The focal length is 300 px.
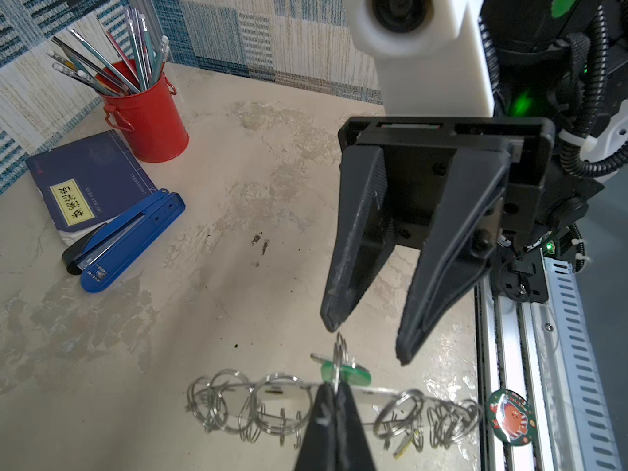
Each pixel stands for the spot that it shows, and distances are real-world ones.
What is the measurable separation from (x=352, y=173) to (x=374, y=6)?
0.061 meters

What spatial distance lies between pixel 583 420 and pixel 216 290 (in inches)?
17.54

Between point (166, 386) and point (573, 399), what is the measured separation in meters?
0.452

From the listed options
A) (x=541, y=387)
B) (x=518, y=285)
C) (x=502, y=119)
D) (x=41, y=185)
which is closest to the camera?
(x=502, y=119)

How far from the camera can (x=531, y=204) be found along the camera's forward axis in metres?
0.136

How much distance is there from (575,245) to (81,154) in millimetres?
784

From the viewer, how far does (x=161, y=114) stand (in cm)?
46.7

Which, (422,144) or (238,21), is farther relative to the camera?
(238,21)

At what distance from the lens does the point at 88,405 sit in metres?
0.331

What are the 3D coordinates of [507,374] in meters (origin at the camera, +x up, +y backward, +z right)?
(-0.152, -0.341, 0.227)

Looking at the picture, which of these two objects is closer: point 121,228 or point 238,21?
point 121,228

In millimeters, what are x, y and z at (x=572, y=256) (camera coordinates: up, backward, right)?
(-29, -418, 383)

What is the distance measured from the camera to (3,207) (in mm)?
467

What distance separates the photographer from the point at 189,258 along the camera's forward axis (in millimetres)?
420

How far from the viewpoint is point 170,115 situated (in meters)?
0.483

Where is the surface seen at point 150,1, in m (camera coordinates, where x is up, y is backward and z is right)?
(0.471, -0.645, -0.349)

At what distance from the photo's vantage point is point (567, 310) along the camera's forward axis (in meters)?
0.376

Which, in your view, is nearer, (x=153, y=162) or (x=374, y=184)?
(x=374, y=184)

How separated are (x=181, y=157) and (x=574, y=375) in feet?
2.063

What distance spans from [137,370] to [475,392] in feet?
1.239

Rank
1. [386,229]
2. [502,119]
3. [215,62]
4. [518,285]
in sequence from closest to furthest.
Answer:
[502,119] → [386,229] → [518,285] → [215,62]

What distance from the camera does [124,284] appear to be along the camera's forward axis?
1.314 ft

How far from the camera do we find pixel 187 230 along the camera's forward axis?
44.3 cm
